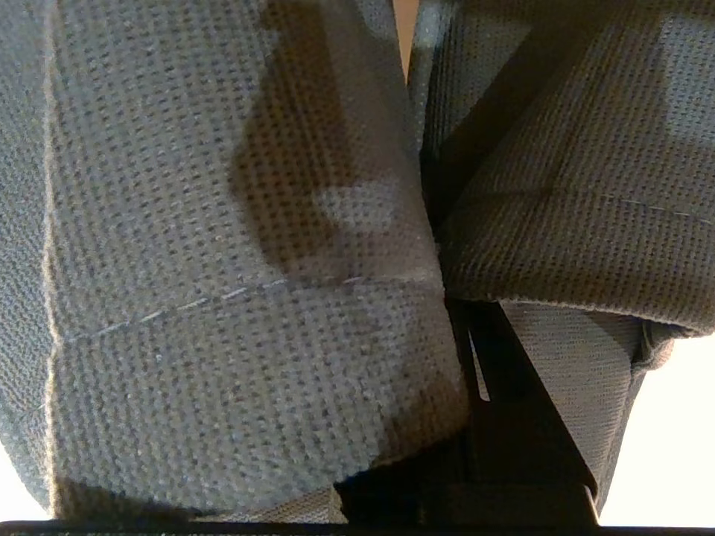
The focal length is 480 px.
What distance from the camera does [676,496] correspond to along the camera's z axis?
32.1cm

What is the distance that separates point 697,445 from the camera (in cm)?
31.6

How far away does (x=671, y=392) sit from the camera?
30.8 centimetres

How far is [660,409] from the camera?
309mm
